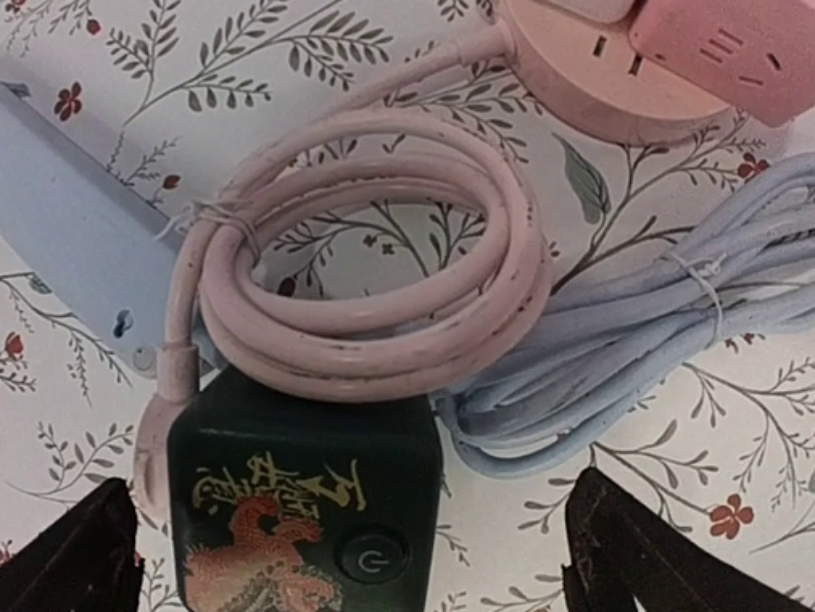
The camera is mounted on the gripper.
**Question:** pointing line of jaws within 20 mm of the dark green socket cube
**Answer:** Yes.

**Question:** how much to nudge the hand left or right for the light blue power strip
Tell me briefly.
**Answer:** From here, 91 mm left.

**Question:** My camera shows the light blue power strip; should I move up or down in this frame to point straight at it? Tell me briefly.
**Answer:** Up, in the camera frame.

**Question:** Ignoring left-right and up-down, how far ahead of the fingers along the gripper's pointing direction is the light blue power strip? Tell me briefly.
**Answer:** Approximately 96 mm.

